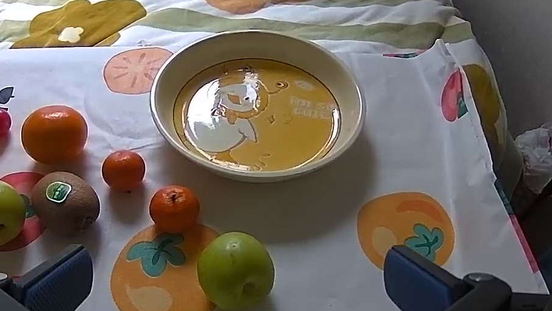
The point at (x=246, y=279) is 41 millimetres above the table.
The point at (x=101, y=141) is 0 millimetres above the table.
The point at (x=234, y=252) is 48 millimetres above the table.
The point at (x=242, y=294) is 31 millimetres above the table.
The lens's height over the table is 316 millimetres.
